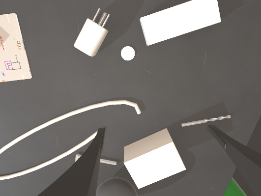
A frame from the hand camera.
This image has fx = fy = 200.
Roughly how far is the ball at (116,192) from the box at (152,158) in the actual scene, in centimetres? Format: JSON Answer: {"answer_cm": 7.0}
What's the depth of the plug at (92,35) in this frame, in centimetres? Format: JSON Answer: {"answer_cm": 23.6}
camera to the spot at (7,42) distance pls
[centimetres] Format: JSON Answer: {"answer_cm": 26.6}
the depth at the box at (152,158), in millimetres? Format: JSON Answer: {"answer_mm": 265}
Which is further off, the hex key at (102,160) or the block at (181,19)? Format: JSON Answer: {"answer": "hex key"}
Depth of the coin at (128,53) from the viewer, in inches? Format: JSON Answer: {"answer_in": 10.7}
